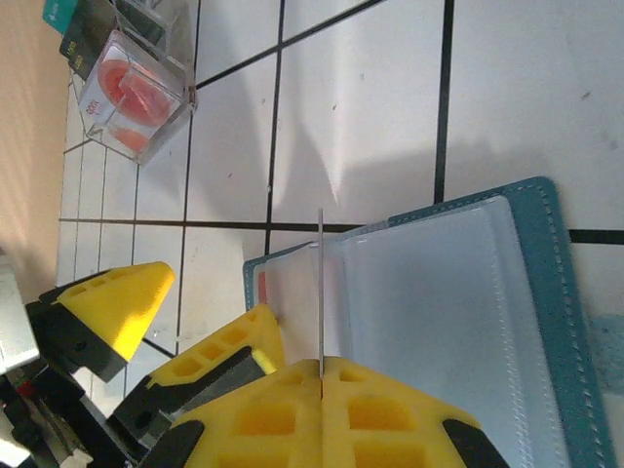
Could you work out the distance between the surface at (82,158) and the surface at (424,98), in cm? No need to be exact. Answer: 49
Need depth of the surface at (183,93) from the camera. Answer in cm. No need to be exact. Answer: 27
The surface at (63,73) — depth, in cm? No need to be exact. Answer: 64
